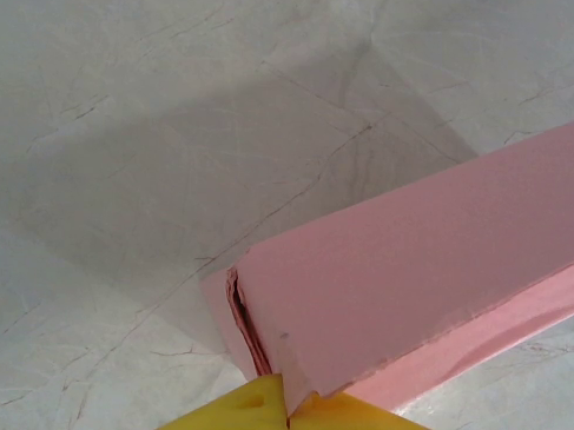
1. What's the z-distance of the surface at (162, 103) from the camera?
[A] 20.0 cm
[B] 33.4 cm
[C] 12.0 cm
[A] 20.0 cm
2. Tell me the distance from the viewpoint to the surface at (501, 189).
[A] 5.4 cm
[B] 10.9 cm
[B] 10.9 cm
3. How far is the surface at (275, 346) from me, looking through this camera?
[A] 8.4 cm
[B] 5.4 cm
[A] 8.4 cm
